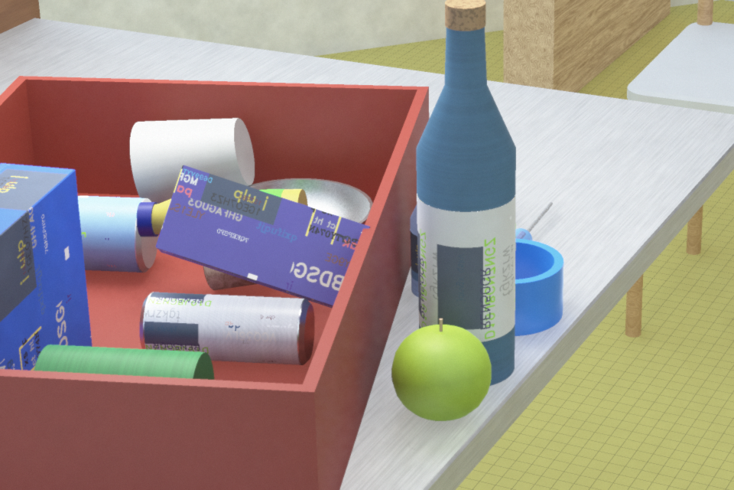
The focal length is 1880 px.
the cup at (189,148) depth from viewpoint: 6 feet.
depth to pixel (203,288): 5 feet.
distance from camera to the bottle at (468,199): 5 feet.
